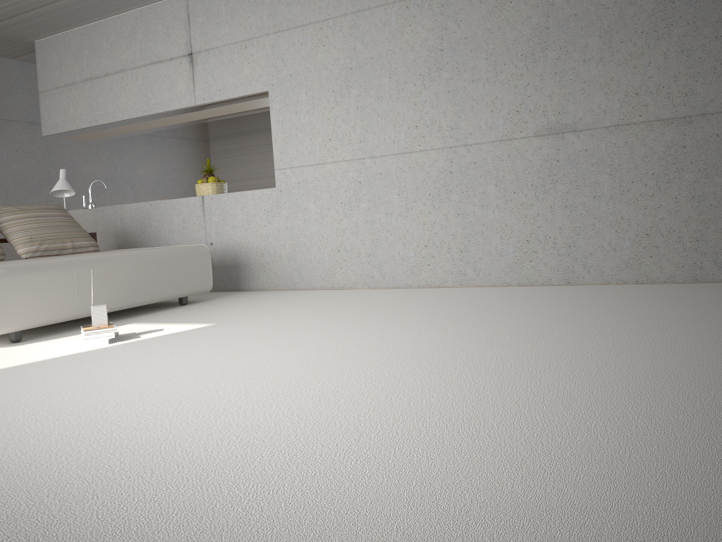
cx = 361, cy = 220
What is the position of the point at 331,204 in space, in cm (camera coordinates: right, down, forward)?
(-27, -16, 583)

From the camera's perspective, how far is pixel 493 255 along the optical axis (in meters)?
5.13

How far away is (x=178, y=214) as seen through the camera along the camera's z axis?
6728 mm

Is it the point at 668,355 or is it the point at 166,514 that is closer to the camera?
the point at 166,514

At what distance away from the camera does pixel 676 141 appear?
14.7 feet

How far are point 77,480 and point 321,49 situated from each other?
475 centimetres

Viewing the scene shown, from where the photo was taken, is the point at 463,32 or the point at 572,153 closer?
the point at 572,153

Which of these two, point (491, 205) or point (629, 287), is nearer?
point (629, 287)

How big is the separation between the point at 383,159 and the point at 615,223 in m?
2.00

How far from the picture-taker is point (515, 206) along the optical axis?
16.5ft

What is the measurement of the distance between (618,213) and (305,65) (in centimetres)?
309

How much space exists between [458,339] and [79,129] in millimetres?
6021

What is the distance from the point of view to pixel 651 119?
14.9ft

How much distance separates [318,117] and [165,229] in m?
2.25

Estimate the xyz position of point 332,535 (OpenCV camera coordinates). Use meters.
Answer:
(-0.06, 0.65, 1.28)

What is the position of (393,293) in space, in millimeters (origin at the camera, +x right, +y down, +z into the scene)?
(269, 604, 5224)

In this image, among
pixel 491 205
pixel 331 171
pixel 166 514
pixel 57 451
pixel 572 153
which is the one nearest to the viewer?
pixel 166 514

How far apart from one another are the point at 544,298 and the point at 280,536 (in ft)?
10.9

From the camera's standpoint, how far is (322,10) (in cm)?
579

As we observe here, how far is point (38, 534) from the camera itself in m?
1.39

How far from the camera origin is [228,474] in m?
1.64

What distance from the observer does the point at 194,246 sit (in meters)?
5.61

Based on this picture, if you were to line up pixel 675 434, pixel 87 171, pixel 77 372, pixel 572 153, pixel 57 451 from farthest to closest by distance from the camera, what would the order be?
pixel 87 171 → pixel 572 153 → pixel 77 372 → pixel 57 451 → pixel 675 434
